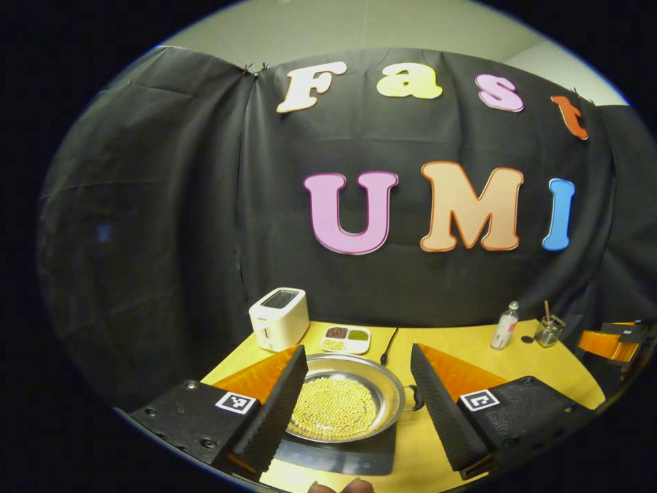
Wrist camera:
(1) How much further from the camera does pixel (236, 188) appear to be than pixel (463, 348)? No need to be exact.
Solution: 252 mm
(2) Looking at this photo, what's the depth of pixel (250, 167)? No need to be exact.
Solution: 746 mm
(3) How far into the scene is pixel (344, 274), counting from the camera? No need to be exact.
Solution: 718 mm
